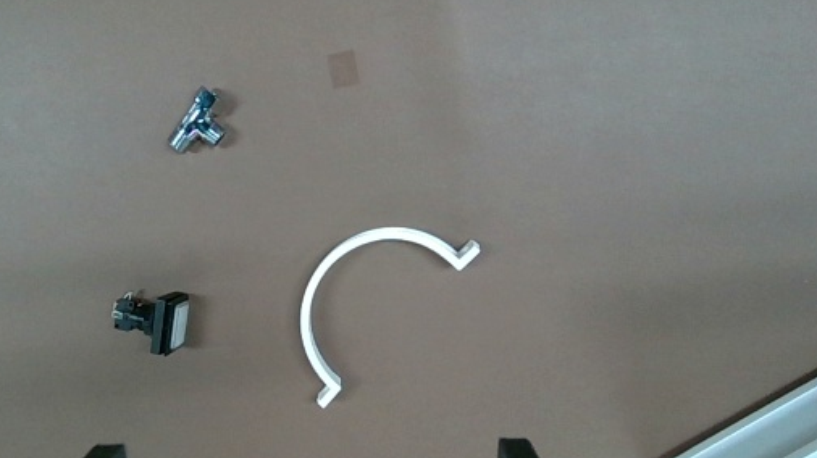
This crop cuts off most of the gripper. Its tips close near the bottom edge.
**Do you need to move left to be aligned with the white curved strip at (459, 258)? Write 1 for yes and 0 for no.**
0

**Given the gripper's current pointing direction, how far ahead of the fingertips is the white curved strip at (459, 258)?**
~0.374 meters

